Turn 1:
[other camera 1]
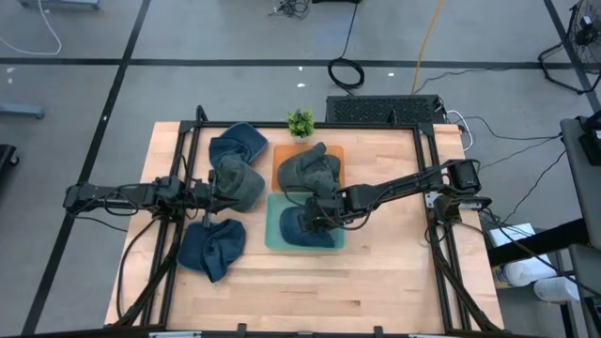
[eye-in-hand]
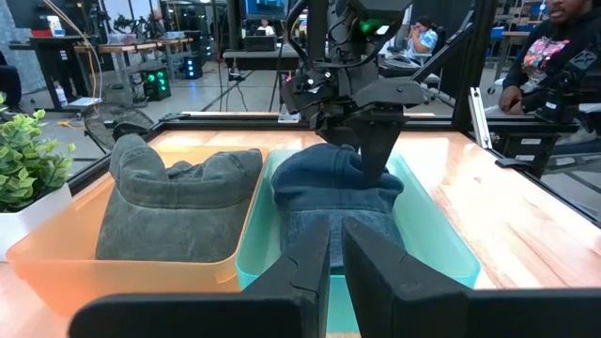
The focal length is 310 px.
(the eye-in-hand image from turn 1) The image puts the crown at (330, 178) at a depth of 35.4 centimeters.
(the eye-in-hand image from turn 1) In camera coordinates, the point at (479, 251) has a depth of 34.6 centimeters.
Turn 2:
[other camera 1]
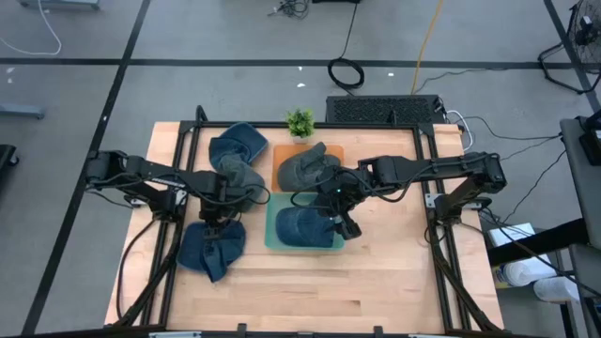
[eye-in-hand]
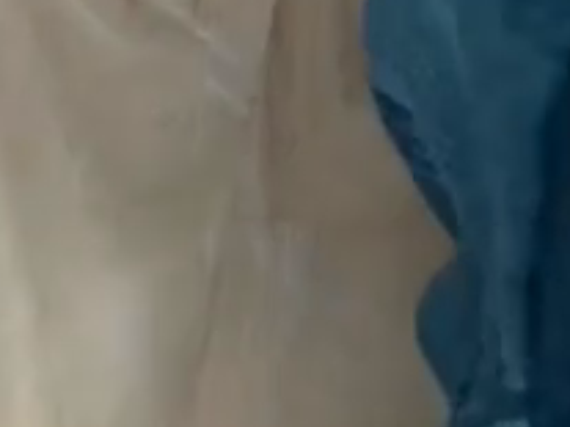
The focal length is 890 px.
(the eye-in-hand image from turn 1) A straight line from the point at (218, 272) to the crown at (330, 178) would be 16.8 centimeters long.
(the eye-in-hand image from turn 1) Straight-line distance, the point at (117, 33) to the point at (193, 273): 449.6 centimeters.
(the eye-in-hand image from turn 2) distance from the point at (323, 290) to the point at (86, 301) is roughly 3.5 centimeters
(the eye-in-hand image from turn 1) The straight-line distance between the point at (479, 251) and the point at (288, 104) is 27.4 centimeters.
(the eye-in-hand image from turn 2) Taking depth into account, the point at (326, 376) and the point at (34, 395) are 4.6 centimeters apart.
